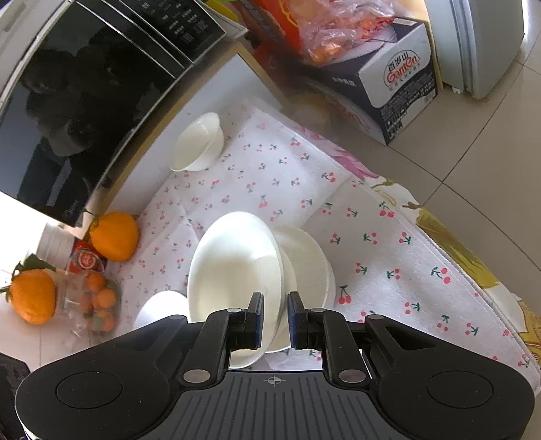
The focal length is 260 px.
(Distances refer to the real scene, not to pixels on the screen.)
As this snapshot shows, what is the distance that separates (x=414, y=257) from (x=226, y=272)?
0.513 feet

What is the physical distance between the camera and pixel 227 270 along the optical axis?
17.2 centimetres

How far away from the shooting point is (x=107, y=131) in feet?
1.174

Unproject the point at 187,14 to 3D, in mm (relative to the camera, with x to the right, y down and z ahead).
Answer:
(-127, -317, 304)

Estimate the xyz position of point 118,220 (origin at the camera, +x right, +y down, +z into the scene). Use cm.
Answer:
(-27.9, -0.2, 43.4)

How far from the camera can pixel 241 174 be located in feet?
1.221

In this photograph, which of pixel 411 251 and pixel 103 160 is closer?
pixel 411 251

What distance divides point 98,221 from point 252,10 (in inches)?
22.01

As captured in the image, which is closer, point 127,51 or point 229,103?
point 127,51

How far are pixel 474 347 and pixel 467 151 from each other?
1.739ft

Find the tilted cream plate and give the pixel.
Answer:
(235, 269)

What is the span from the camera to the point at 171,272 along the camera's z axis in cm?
37.7

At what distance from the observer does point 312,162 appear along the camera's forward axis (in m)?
0.304

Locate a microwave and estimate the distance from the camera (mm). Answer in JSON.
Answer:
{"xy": [83, 95], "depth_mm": 298}

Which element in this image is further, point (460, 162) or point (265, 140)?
point (460, 162)

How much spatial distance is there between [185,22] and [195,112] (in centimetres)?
18.4

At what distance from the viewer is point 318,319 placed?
0.091 m

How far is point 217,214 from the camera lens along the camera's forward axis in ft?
1.197

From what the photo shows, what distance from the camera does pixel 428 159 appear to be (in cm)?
54.2
